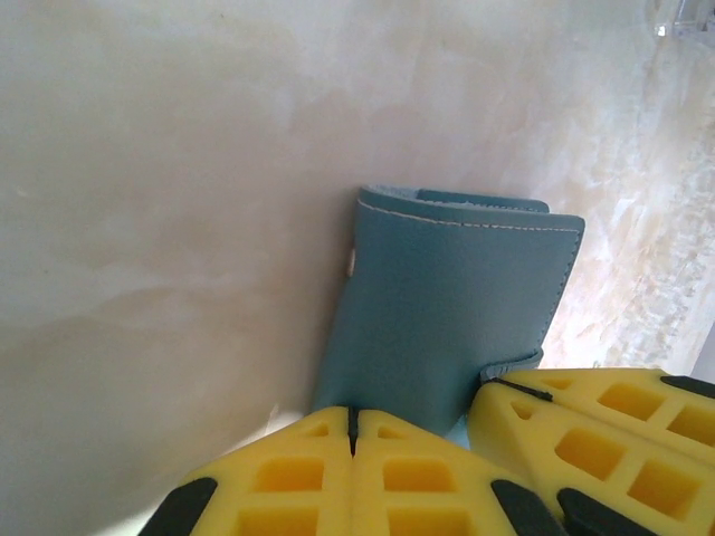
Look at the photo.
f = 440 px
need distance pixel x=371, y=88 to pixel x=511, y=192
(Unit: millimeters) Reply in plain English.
The vector from pixel x=371, y=88 to pixel x=511, y=192 has a length of 64 millimetres.
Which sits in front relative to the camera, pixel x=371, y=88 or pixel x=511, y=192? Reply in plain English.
Between pixel x=371, y=88 and pixel x=511, y=192, the lens is nearest to pixel x=371, y=88.
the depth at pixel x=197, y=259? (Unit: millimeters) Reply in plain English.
Pixel x=197, y=259 sits 72 millimetres from the camera.
